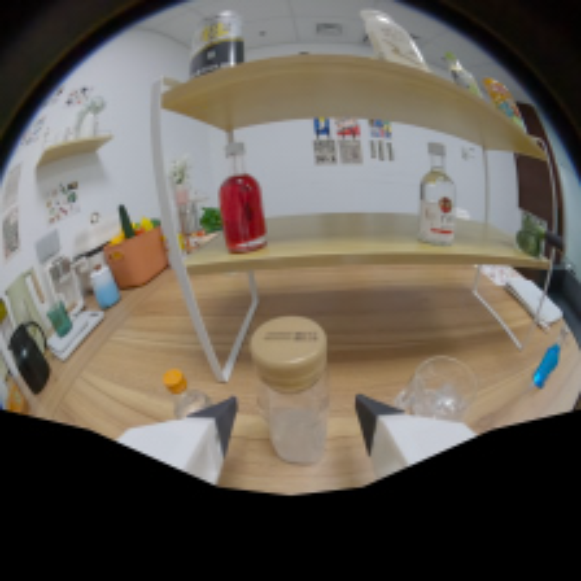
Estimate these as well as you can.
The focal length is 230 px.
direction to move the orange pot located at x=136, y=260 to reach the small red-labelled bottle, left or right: right
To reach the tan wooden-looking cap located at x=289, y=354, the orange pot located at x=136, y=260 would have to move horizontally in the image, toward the right.
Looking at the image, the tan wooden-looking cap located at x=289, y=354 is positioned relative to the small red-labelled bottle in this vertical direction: down.
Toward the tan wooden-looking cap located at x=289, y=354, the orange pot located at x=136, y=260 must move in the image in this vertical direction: down.
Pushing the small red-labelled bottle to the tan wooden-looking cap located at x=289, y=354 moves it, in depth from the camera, closer
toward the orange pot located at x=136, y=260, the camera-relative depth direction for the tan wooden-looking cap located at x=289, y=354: farther
